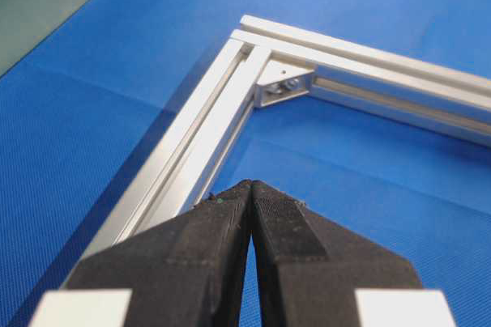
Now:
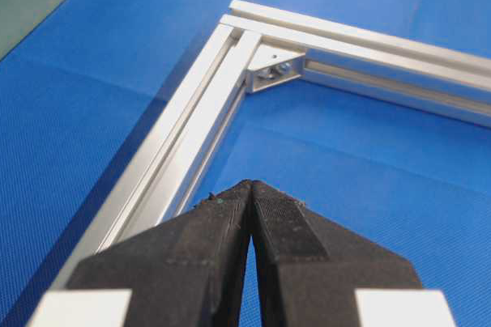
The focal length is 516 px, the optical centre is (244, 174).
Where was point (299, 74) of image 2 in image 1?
[307, 91]
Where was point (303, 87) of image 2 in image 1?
[311, 103]
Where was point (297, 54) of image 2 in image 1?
[306, 71]
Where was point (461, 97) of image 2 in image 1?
[467, 118]
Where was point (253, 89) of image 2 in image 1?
[261, 104]
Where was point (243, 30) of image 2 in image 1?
[253, 45]
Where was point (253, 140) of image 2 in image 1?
[260, 154]
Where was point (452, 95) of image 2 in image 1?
[458, 116]
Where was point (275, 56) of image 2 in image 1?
[284, 71]
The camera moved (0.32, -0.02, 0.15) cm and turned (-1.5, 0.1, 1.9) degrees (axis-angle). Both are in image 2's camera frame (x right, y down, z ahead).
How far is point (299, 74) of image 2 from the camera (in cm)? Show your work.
Match in image 1: (307, 91)
Lens distortion: small
Corrected for the turn = (307, 91) rotated by (1.5, -0.1, -1.9) degrees = (303, 75)
Disparity in x = 303 - 299 = 4 px, too small to triangulate
Depth ≈ 34.3 cm
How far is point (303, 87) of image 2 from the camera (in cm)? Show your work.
Match in image 1: (311, 103)
Lens distortion: small
Corrected for the turn = (311, 103) rotated by (1.5, -0.1, -1.9) degrees = (308, 87)
Disparity in x = 308 - 303 = 5 px, too small to triangulate
Depth ≈ 34.2 cm
